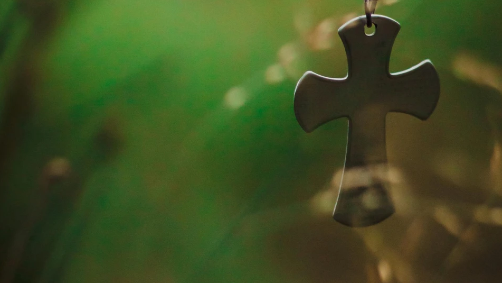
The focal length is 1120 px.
Input: Hey, how wide's the cross pendant? Answer in metres.
Output: 0.027
Input: What's the biggest dimension of the cross pendant? Answer in metres.
Output: 0.042
